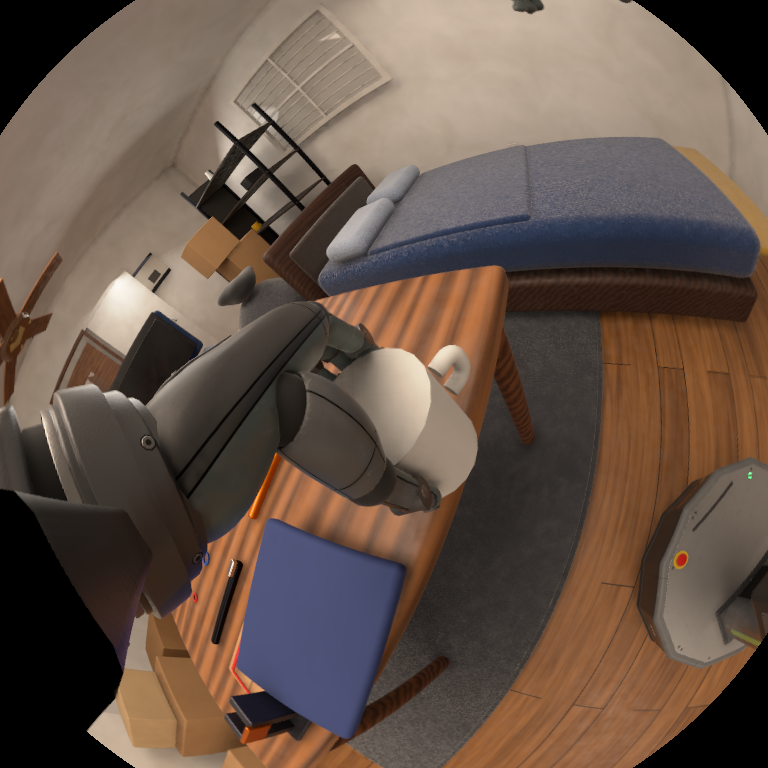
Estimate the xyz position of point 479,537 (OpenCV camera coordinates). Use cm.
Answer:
(33.8, 54.3, 83.2)

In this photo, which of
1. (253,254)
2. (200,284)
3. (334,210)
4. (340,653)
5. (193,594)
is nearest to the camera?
(340,653)

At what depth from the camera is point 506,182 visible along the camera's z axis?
999mm

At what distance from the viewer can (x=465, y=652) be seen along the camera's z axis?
0.60 metres

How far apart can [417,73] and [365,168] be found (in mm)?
1121

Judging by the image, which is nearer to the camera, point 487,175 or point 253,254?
point 487,175

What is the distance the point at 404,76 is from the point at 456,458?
8.375 ft

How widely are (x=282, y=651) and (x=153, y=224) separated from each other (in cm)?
441.9

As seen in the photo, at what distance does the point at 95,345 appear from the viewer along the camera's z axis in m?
2.01

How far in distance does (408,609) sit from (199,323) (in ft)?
13.21

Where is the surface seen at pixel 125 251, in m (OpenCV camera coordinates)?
(-3.319, -1.701, 2.124)

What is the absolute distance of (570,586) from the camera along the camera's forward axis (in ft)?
1.90

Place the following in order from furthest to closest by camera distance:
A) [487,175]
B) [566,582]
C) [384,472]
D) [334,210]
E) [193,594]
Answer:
[334,210], [487,175], [566,582], [193,594], [384,472]

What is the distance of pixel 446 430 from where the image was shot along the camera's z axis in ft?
0.53

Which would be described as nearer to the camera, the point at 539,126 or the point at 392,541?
the point at 392,541

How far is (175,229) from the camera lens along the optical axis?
8.557 feet

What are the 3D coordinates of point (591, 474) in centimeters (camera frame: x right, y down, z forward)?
(70.8, 30.9, 71.9)

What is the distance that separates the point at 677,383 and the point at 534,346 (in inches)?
26.39

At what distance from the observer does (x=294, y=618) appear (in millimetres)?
220

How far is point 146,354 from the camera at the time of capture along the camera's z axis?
1.67m

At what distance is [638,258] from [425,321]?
970mm

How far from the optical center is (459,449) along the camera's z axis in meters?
0.18

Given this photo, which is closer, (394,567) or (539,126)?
(394,567)
